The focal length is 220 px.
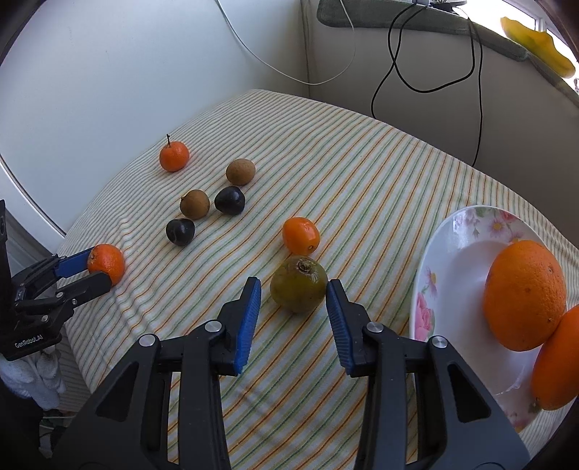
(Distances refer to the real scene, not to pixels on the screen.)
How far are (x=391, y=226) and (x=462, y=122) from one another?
0.34 m

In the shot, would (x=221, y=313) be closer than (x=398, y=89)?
Yes

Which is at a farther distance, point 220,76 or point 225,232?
point 220,76

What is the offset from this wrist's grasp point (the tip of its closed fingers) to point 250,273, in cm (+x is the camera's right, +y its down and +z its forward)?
(-2.9, -0.6, 2.0)

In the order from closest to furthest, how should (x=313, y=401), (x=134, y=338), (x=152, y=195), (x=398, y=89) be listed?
(x=313, y=401) < (x=134, y=338) < (x=152, y=195) < (x=398, y=89)

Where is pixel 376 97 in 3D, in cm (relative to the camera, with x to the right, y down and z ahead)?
(17.9, -27.4, 38.0)

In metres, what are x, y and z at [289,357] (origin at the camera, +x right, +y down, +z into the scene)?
(-0.001, 0.074, 0.114)

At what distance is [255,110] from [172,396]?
350mm

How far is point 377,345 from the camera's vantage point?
6.6 cm

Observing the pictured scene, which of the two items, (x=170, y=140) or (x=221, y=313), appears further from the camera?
(x=170, y=140)

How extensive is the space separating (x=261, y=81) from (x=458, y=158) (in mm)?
432

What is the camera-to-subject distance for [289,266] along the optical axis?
0.12m

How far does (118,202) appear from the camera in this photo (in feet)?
0.71

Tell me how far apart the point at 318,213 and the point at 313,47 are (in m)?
0.45

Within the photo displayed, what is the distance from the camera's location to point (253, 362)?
11.4 centimetres

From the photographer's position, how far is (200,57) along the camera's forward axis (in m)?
0.26

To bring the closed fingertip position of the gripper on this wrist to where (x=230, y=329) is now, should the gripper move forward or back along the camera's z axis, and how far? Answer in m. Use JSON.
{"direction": "back", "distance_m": 0.055}

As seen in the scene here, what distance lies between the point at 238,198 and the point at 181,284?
0.08 metres

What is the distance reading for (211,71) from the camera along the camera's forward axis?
0.29 meters

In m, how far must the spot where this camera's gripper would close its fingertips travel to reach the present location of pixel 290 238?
0.04

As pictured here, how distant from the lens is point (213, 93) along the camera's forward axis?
0.32m

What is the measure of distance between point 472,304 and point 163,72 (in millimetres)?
445

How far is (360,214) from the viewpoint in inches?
6.73

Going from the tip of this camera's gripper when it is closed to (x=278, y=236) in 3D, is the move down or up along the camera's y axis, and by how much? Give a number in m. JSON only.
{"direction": "up", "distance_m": 0.031}

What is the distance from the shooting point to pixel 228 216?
0.18 m

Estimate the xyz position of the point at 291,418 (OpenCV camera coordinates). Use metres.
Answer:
(0.000, 0.106, 0.092)

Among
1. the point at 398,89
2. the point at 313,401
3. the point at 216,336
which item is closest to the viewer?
the point at 216,336
